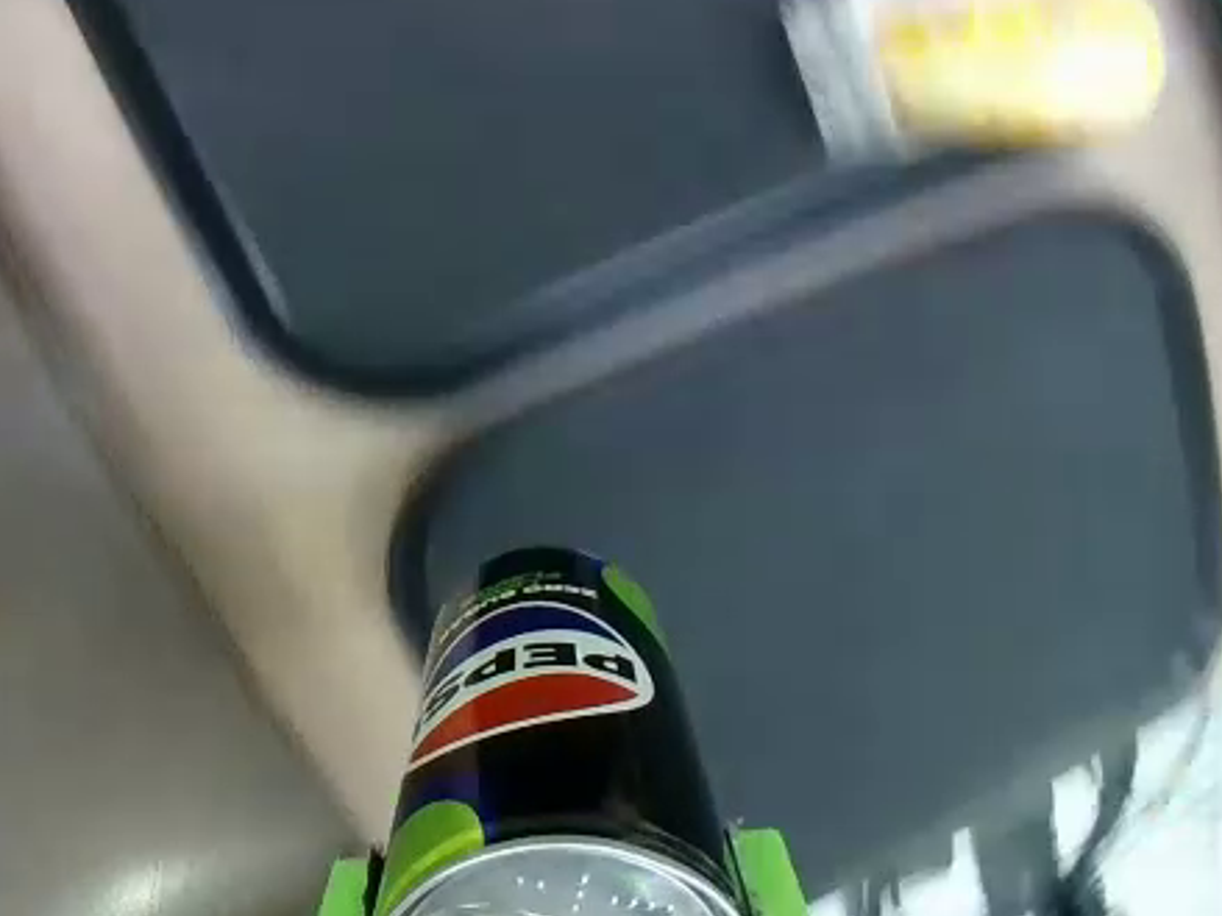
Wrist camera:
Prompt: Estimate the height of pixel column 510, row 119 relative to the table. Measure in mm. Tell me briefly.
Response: Pixel column 510, row 119 is 0 mm above the table.

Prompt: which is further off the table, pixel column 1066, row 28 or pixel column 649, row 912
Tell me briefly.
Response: The one that's higher is pixel column 649, row 912.

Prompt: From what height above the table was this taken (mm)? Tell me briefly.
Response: The lens's height over the table is 330 mm.

